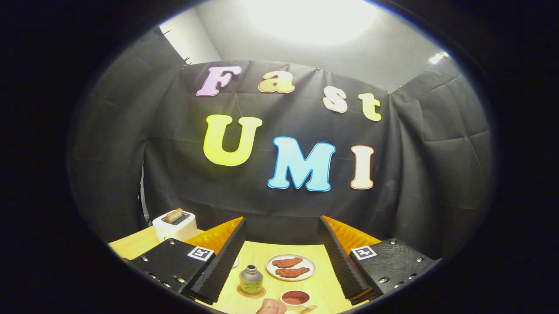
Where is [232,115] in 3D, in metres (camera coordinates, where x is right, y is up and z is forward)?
(-0.271, 0.279, 0.668)

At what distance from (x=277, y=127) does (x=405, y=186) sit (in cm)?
87.2

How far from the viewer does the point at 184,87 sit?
0.629 metres

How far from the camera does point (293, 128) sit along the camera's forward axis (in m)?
0.692

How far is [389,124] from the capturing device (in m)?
0.744

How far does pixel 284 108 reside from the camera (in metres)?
0.693

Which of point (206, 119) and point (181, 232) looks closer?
point (181, 232)

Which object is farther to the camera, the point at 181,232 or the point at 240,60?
the point at 240,60

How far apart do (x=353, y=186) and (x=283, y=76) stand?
82.8 centimetres

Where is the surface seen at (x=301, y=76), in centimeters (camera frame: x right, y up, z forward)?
(10.4, 59.0, 71.1)

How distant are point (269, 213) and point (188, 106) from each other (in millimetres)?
826

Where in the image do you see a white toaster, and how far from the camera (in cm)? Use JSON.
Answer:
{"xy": [174, 225], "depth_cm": 34.6}

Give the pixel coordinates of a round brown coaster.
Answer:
(262, 292)

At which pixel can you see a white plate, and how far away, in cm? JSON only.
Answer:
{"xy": [290, 267], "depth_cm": 41.8}

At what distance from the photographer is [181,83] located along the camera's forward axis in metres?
0.625

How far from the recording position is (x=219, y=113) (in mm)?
660

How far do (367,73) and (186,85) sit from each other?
1330 millimetres

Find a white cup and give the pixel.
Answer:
(295, 298)

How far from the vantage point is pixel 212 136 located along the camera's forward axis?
2.139 ft

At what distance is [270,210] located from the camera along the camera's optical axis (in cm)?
66.6

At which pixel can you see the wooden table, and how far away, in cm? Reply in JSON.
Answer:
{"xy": [262, 252], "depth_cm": 51.6}
